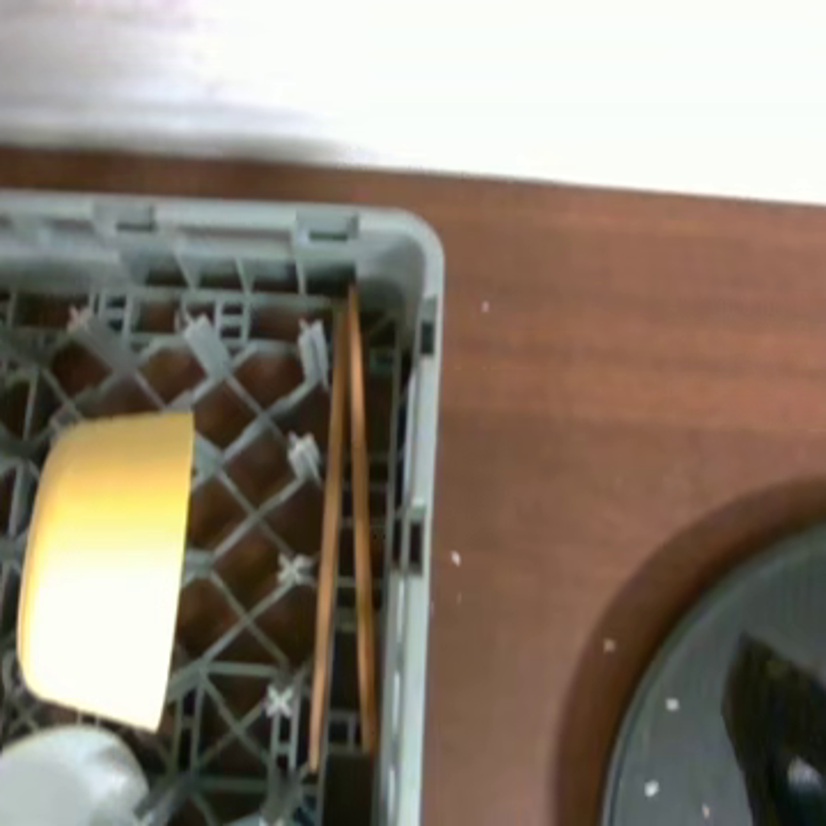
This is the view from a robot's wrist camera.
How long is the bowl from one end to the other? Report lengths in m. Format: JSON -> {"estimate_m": 0.103}
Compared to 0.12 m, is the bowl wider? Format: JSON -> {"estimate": false}
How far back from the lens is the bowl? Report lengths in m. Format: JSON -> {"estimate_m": 0.240}
